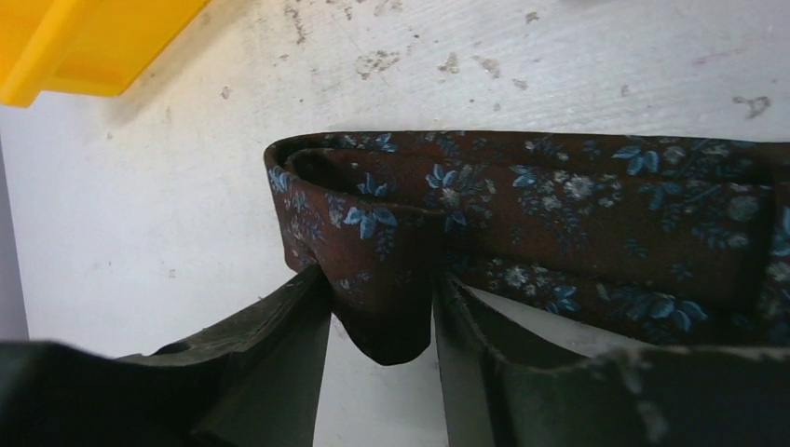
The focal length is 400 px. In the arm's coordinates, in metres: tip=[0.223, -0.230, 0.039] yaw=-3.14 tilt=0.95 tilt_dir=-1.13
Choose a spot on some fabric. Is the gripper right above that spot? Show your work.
Fabric: pixel (620, 230)
Spot straight below the gripper: (378, 274)
Error right in the image ≈ 0.078 m
Error up in the image ≈ 0.019 m
Image right, in the arm's axes = (cos(yaw), sin(yaw)) = (cos(-3.14), sin(-3.14)) = (-1.000, -0.002)
Image up, in the arm's axes = (-sin(yaw), cos(yaw)) = (0.002, -1.000)
Move = error right · image right + error up · image up = 0.078 · (-1.000, -0.002) + 0.019 · (0.002, -1.000) = (-0.078, -0.019) m
Goal = tip + move = (0.223, -0.230) + (-0.078, -0.019) = (0.145, -0.249) m
Distance to move = √((-0.078)² + (-0.019)²) = 0.080 m
Lined up (within 0.02 m)? 0.080 ≥ 0.02, so no
